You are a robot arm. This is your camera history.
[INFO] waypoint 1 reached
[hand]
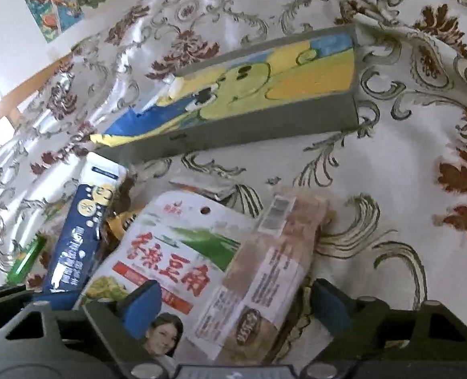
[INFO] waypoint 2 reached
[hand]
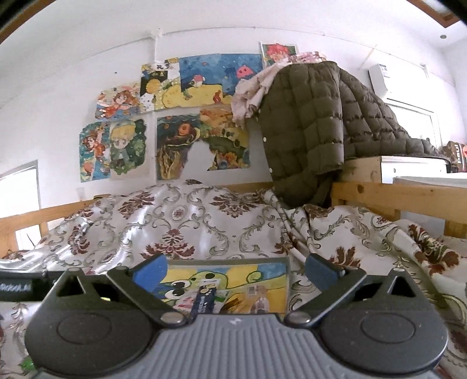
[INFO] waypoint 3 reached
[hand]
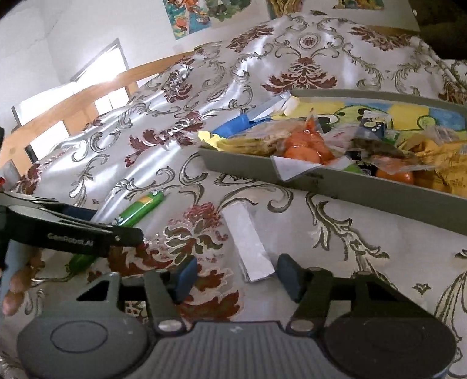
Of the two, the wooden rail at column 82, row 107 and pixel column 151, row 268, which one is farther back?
Of the wooden rail at column 82, row 107 and pixel column 151, row 268, the more remote from the camera is the wooden rail at column 82, row 107.
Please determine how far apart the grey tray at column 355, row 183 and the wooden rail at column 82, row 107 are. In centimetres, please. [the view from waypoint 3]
The real-world distance between the grey tray at column 355, row 183 and the wooden rail at column 82, row 107 is approximately 67.7 cm.
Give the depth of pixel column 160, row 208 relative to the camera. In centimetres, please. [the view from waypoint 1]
Relative to the camera, pixel column 160, row 208 sits at a depth of 22.6 cm.
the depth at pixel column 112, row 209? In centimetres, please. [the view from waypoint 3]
The distance from the camera to pixel column 112, row 209 is 24.1 cm.
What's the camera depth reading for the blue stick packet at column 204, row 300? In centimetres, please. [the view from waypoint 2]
The distance between the lens and the blue stick packet at column 204, row 300 is 35.4 cm.
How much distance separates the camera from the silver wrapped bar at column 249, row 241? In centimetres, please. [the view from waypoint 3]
The silver wrapped bar at column 249, row 241 sits 16.7 cm from the camera.
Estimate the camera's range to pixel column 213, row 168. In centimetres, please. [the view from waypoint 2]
The camera is separated from pixel column 213, row 168 by 116.7 cm.
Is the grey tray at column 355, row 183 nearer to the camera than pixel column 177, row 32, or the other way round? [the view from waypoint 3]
Of pixel column 177, row 32 and the grey tray at column 355, row 183, the camera is closer to the grey tray at column 355, row 183.
